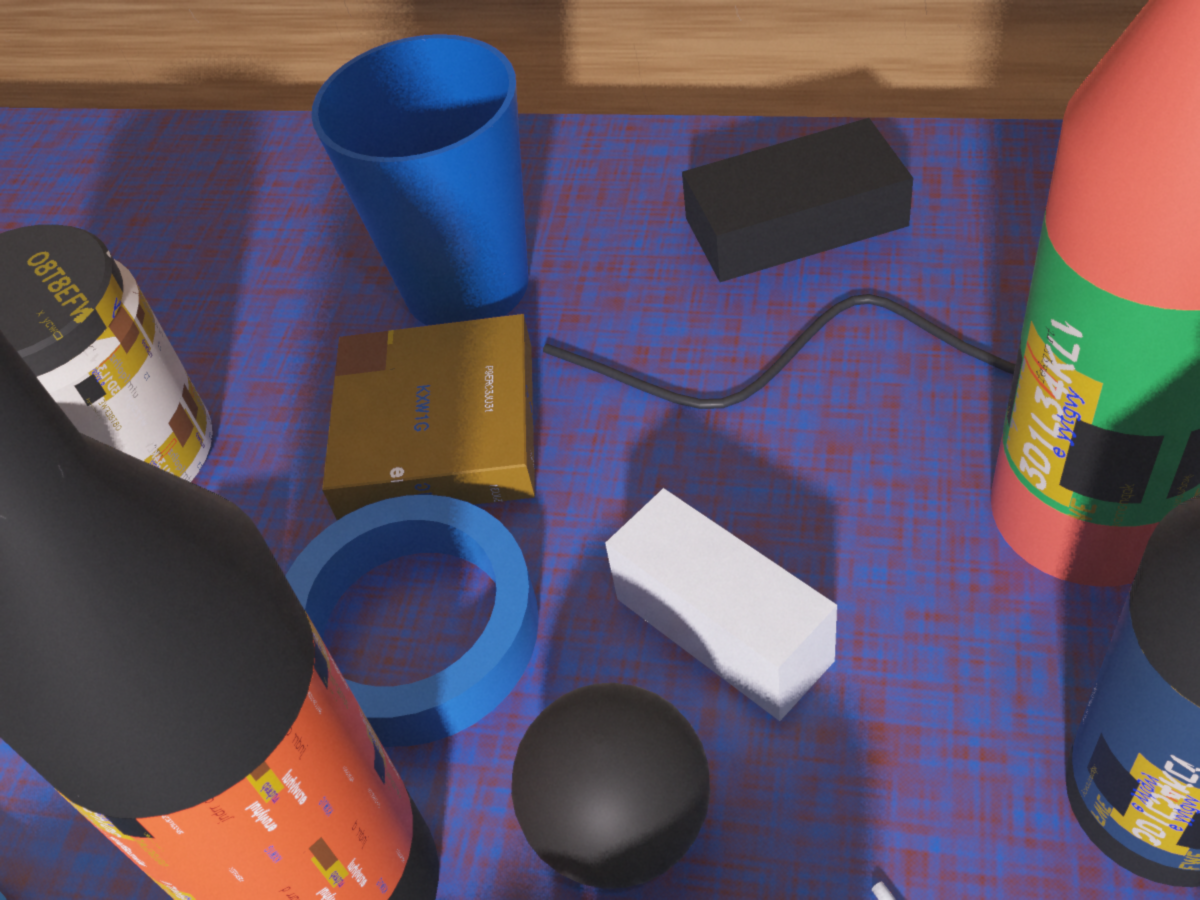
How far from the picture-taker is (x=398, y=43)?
0.578 m

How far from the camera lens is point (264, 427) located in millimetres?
596

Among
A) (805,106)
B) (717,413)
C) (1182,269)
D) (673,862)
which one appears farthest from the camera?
(805,106)

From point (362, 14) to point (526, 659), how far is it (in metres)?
0.461

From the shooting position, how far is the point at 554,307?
622 millimetres

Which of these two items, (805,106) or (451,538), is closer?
(451,538)

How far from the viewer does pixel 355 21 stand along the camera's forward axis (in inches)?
30.79

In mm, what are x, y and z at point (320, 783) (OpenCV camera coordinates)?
(-76, 90, 345)

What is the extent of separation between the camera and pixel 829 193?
60.4 cm

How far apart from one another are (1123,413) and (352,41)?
55.5cm

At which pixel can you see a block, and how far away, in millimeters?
(797, 199), 604 millimeters

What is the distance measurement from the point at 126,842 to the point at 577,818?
0.134 metres

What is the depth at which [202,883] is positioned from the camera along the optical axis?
1.139 ft

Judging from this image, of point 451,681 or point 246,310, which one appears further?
point 246,310

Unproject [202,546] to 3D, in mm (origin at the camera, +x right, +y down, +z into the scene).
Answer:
(-91, 22, 291)

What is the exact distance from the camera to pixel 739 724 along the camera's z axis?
0.472 metres

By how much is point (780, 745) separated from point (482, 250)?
258 mm

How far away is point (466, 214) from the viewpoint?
0.557 metres
